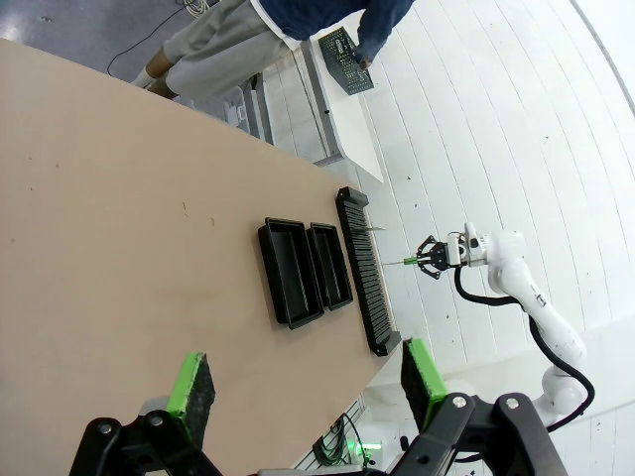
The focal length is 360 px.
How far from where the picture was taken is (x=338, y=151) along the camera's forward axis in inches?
50.47

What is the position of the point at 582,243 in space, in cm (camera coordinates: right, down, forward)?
(146.1, 0.2, 158.4)

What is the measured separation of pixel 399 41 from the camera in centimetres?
213.6

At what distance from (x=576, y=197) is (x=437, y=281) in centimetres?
96.3

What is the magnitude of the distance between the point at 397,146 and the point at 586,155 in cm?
117.9

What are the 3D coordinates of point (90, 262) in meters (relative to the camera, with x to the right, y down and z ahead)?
(-0.225, 0.019, 0.309)

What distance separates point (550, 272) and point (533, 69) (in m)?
1.234

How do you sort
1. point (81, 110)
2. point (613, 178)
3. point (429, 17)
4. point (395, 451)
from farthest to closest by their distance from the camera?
point (429, 17), point (613, 178), point (395, 451), point (81, 110)

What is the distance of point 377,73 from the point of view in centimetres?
220.0

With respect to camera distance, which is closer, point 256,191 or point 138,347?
point 138,347

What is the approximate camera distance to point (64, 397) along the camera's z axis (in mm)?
240

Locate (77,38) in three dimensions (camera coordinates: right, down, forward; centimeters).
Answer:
(-113.0, -97.2, 122.7)

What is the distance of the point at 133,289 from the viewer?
0.350 m

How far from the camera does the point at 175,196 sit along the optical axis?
44.5 cm

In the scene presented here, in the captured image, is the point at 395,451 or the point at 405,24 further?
the point at 405,24

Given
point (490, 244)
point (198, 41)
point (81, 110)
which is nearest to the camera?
point (81, 110)

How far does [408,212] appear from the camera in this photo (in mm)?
2081

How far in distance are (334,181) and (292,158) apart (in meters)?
0.253

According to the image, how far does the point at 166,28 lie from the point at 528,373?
3025 millimetres

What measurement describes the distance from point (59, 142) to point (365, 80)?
1536mm

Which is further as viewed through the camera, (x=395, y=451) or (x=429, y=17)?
(x=429, y=17)

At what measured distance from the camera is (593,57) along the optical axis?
1.559 metres

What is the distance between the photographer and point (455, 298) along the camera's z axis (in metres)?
1.942
